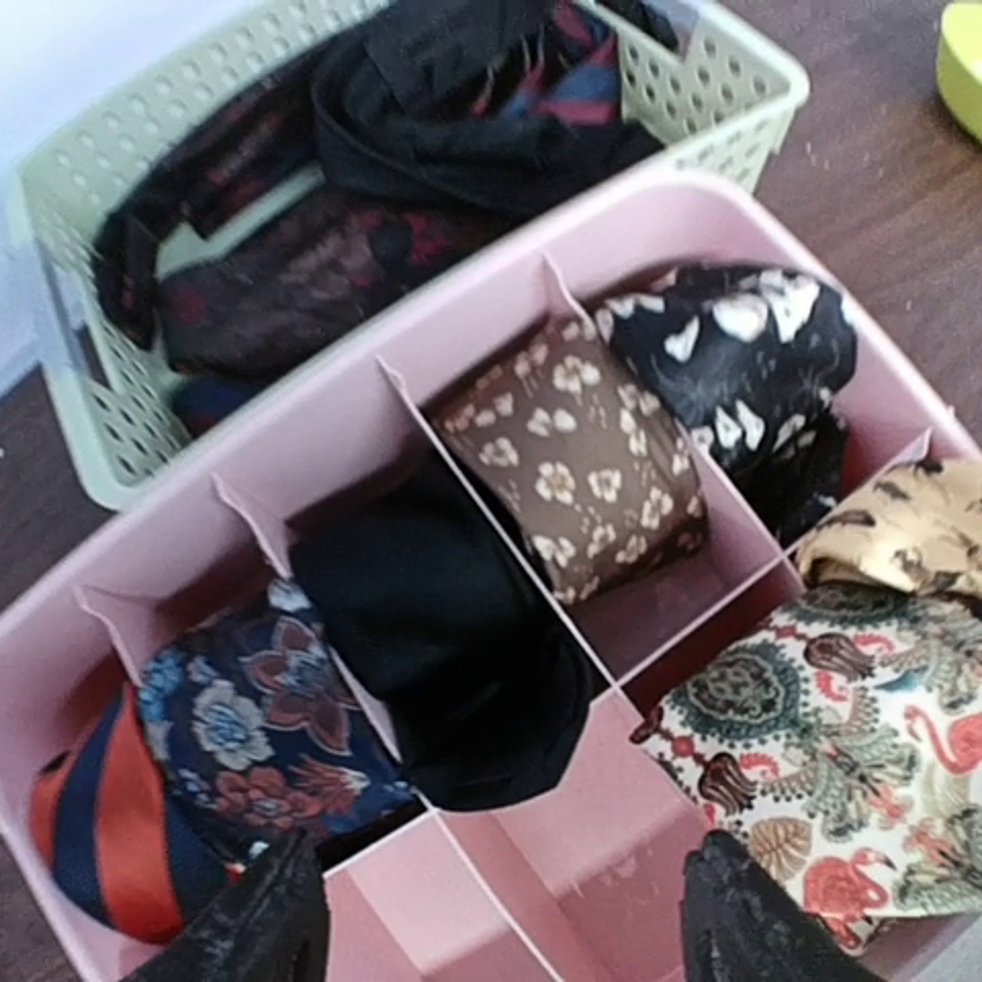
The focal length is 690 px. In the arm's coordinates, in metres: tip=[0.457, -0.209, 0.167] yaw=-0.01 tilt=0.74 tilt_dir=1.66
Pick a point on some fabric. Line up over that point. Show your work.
Fabric: at (582, 451)
Where the gripper would land: (542, 788)
Offset right in the picture ≈ 0.015 m
Offset up in the picture ≈ 0.095 m
Picture right, in the arm's axes = (cos(yaw), sin(yaw)) = (cos(-0.01), sin(-0.01)) = (1.000, -0.010)
Picture up, in the arm's axes = (-sin(yaw), cos(yaw)) = (0.010, 1.000)
Move = offset right · picture right + offset up · picture up = 0.015 · (1.000, -0.010) + 0.095 · (0.010, 1.000) = (0.016, 0.095) m
New position = tip + move = (0.457, -0.209) + (0.016, 0.095) = (0.473, -0.114) m
Distance to move = √(0.016² + 0.095²) = 0.096 m
Lined up already (within 0.02 m)? 0.096 ≥ 0.02, so no
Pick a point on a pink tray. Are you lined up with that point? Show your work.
Pink tray: at (571, 901)
Where the gripper would land: (542, 788)
Offset right in the picture ≈ 0.010 m
Offset up in the picture ≈ -0.043 m
Picture right, in the arm's axes = (cos(yaw), sin(yaw)) = (cos(-0.01), sin(-0.01)) = (1.000, -0.010)
Picture up, in the arm's axes = (-sin(yaw), cos(yaw)) = (0.010, 1.000)
Move = offset right · picture right + offset up · picture up = 0.010 · (1.000, -0.010) + (-0.043) · (0.010, 1.000) = (0.010, -0.043) m
New position = tip + move = (0.457, -0.209) + (0.010, -0.043) = (0.467, -0.252) m
Distance to move = √(0.010² + (-0.043)²) = 0.044 m
Lined up (within 0.02 m)? 0.044 ≥ 0.02, so no
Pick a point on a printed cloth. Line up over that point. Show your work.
Printed cloth: at (862, 737)
Where the gripper would land: (542, 788)
Offset right in the picture ≈ 0.073 m
Offset up in the picture ≈ 0.016 m
Picture right, in the arm's axes = (cos(yaw), sin(yaw)) = (cos(-0.01), sin(-0.01)) = (1.000, -0.010)
Picture up, in the arm's axes = (-sin(yaw), cos(yaw)) = (0.010, 1.000)
Move = offset right · picture right + offset up · picture up = 0.073 · (1.000, -0.010) + 0.016 · (0.010, 1.000) = (0.073, 0.015) m
New position = tip + move = (0.457, -0.209) + (0.073, 0.015) = (0.530, -0.194) m
Distance to move = √(0.073² + 0.015²) = 0.075 m
Lined up already (within 0.02 m)? 0.075 ≥ 0.02, so no
